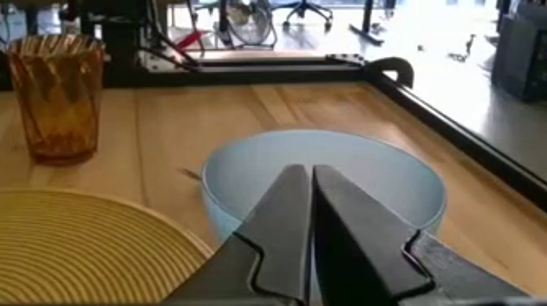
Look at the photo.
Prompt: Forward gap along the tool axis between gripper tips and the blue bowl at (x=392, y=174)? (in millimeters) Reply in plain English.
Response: Approx. 281 mm.

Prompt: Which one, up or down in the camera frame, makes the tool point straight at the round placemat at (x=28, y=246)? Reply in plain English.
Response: Camera frame says down.

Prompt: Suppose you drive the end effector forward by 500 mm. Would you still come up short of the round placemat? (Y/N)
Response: N

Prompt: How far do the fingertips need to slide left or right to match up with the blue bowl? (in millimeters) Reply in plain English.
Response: For the blue bowl: 86 mm right.

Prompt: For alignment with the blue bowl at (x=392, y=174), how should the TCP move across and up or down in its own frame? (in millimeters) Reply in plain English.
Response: Move 86 mm right and 145 mm down.

